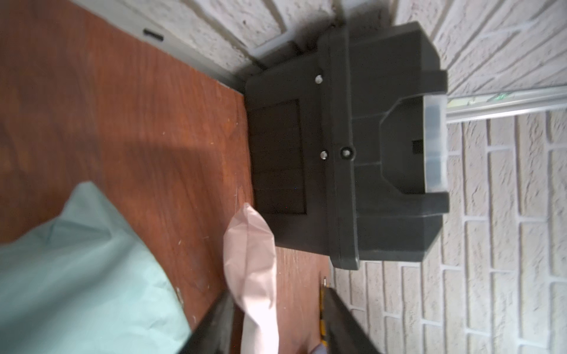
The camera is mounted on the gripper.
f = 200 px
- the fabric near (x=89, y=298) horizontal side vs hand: left
